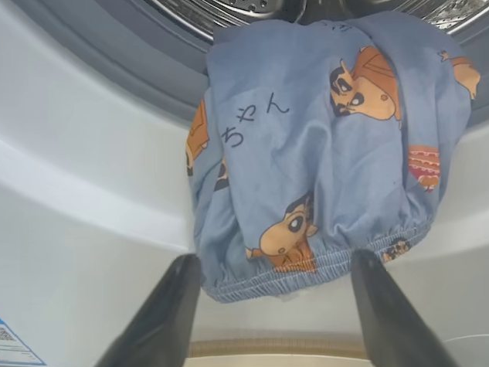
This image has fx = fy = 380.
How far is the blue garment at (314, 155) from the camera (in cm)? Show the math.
Real span ≈ 13.0 cm
Edge pixels: (187, 166), (455, 143)
Apparent span = √((455 − 187)² + (166 − 143)²) = 269 px
Depth = focal length × real span / apparent span = 380 × 13.0 / 269 = 18.4 cm
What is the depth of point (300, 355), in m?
0.30
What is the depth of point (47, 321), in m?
0.29
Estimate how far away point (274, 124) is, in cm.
16.7
